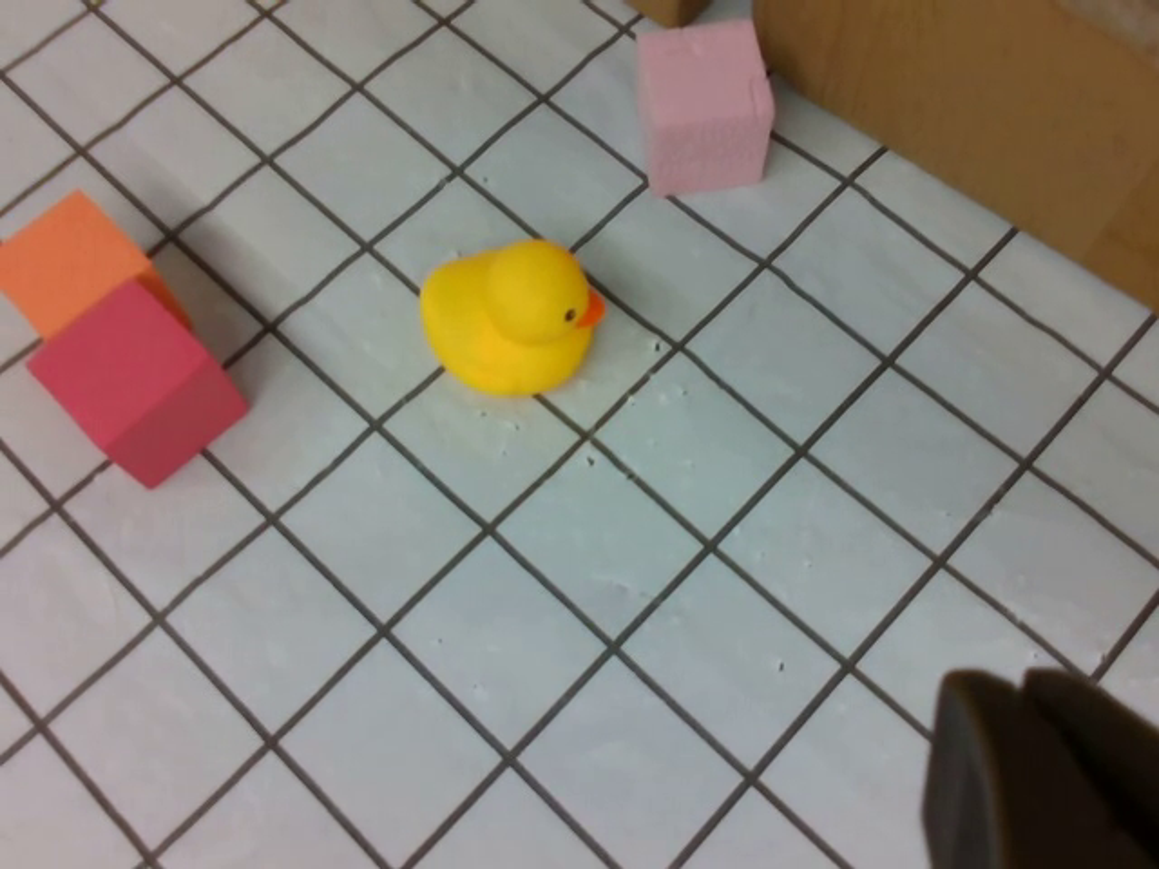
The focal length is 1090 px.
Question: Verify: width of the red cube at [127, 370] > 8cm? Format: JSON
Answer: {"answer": false}

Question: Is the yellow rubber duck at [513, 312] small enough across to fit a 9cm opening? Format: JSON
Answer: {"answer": true}

